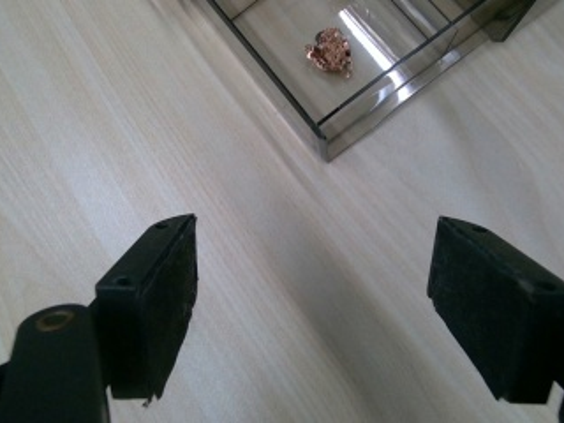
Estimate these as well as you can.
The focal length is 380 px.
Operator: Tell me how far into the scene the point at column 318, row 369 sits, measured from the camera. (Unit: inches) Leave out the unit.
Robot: 6
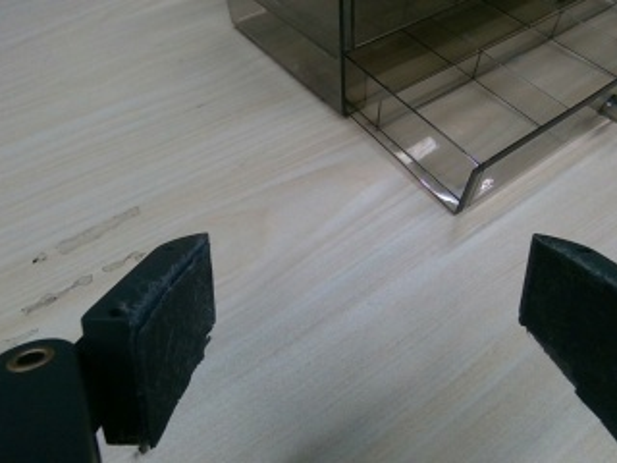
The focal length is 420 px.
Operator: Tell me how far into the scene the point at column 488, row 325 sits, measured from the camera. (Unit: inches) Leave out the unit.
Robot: 6
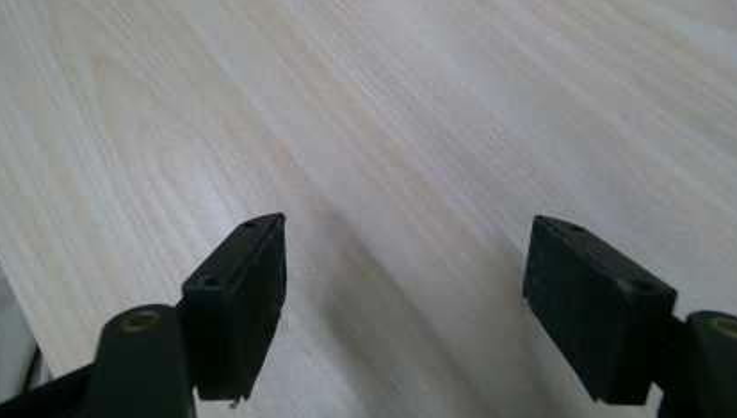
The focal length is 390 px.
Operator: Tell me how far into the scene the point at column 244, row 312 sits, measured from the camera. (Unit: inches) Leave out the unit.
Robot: 3
